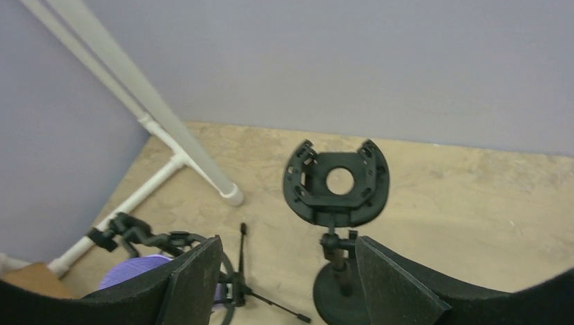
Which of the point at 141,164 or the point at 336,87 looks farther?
the point at 141,164

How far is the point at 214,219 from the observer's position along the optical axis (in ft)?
2.000

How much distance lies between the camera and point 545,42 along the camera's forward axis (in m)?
0.371

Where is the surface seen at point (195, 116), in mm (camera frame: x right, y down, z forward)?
(-240, -121, 789)

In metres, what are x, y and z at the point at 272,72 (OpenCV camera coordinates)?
(-0.028, -0.171, 0.575)

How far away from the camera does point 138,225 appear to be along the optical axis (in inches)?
10.62

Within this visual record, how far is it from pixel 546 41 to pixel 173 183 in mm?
703

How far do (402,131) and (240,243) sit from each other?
0.381 metres

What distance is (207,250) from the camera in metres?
0.117

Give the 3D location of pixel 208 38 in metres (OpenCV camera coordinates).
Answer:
(-0.145, -0.229, 0.557)

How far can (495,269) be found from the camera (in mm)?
432

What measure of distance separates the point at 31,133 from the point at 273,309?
0.570 metres

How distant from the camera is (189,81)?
2.220ft

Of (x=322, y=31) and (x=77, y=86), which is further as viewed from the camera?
(x=77, y=86)

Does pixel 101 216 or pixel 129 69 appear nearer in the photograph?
pixel 129 69

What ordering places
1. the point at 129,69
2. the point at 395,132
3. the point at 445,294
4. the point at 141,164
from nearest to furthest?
1. the point at 445,294
2. the point at 129,69
3. the point at 395,132
4. the point at 141,164

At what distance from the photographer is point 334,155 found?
33.6 cm

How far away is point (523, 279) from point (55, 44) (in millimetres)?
921

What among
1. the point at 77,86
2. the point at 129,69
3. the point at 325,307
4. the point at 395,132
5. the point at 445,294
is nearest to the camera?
the point at 445,294

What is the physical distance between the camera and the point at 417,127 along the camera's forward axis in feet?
1.845

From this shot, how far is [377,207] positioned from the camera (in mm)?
272

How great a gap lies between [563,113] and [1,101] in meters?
0.935

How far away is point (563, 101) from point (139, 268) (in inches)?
22.42
